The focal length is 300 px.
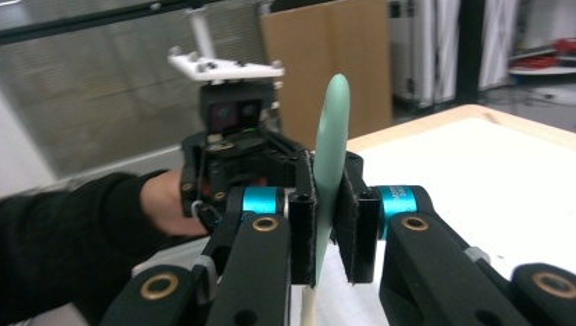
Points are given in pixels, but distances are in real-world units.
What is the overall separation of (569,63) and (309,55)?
1.986 m

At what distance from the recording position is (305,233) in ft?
0.266

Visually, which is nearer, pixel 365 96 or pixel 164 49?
pixel 365 96

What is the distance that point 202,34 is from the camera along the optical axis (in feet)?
6.490

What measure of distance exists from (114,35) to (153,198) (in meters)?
2.355

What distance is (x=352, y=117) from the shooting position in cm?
203.2

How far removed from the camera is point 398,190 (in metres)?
0.086

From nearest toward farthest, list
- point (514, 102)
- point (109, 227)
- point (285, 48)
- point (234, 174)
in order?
point (234, 174) < point (109, 227) < point (285, 48) < point (514, 102)

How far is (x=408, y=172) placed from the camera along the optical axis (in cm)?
48.2

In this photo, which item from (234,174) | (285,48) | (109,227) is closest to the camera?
(234,174)

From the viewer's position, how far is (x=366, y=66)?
1903 millimetres

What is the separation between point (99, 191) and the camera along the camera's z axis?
0.998 feet

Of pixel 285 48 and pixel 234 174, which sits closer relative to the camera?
pixel 234 174

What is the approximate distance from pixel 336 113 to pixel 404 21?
2.292 m

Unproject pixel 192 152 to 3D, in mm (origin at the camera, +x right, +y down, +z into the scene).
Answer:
(-68, -8, 217)

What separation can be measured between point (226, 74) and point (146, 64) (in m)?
2.395

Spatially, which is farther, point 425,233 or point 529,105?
point 529,105

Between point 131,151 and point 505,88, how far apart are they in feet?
10.104

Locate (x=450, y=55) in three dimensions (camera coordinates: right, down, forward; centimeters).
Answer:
(78.2, -52.1, 144.6)

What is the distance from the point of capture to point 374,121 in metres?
2.082

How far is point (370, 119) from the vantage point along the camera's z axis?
2.064 metres

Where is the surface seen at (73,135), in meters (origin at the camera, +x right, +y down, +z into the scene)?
(-1.656, -0.209, 2.320)

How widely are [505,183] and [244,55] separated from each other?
2212mm
